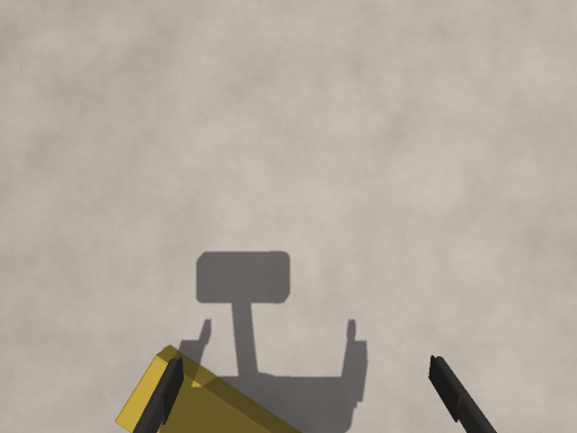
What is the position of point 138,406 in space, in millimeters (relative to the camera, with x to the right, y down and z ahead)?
(-107, 135, 234)

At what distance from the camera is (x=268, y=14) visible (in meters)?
0.292

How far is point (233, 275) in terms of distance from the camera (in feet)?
0.883

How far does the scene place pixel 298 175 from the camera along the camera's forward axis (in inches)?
10.85

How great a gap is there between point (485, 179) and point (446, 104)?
7.0cm

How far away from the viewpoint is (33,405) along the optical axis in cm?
26.5

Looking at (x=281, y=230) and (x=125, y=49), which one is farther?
(x=125, y=49)

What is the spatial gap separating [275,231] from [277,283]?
0.138ft

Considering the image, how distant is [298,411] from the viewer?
25.6 cm

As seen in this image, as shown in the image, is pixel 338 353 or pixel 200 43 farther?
pixel 200 43

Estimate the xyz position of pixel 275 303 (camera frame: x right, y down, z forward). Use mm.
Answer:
(-10, 70, 265)

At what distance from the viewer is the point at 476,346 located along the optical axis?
25.5 cm

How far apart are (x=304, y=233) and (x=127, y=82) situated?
205 mm

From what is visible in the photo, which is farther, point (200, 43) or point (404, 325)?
point (200, 43)

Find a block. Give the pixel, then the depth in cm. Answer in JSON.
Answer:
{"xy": [200, 403], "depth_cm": 23.2}

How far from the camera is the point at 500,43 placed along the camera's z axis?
0.280 metres

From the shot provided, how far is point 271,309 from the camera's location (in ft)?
0.870

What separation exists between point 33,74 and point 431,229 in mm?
371
